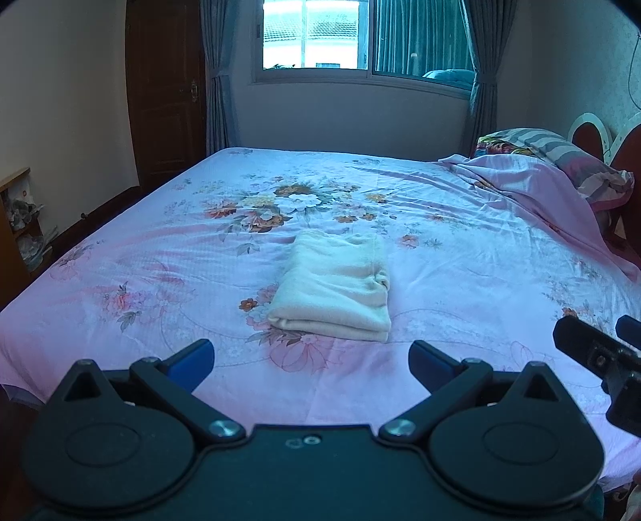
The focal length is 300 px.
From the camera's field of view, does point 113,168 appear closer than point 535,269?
No

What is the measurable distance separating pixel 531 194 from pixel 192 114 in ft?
7.76

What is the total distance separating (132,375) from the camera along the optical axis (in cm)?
8.0

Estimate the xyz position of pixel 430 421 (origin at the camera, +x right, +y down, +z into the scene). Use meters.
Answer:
(0.029, 0.036, 0.062)

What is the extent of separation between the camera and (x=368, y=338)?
0.44 metres

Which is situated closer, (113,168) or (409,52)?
(409,52)

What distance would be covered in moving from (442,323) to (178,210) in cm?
77.8

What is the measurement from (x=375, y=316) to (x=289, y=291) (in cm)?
14.0

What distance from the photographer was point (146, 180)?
8.064ft

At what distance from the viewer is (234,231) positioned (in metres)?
0.73

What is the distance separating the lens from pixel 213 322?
465 millimetres

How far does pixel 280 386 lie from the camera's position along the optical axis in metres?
0.37

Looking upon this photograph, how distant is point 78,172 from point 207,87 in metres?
1.29

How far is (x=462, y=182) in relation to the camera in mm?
1116

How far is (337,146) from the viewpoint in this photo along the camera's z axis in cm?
206.8

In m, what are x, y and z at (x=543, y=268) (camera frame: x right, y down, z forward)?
(0.606, -0.008, 0.610)

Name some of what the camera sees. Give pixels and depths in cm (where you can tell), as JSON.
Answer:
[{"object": "wooden shelf", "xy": [12, 260]}, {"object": "pink floral bedsheet", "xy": [460, 224], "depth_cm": 77.8}, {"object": "cream small garment", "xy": [336, 287], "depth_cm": 49.7}, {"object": "curtained window", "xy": [360, 36]}, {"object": "dark door", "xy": [164, 92], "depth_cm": 197.2}]

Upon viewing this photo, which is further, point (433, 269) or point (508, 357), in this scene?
point (433, 269)
